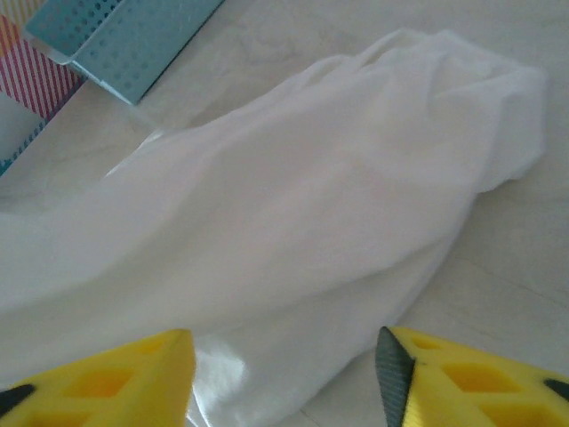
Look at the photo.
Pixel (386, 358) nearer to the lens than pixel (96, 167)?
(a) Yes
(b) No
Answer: a
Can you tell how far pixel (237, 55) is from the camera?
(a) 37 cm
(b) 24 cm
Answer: a
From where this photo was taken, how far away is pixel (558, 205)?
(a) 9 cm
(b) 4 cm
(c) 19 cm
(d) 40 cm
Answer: c
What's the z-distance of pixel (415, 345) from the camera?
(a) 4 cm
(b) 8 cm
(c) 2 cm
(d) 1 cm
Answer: b
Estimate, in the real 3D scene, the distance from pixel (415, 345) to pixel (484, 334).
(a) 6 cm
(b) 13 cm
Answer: b
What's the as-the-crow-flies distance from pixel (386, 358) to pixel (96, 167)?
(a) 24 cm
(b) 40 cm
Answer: b
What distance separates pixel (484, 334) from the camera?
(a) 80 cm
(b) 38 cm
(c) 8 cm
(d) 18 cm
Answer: d
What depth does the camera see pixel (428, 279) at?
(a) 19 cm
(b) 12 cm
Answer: a
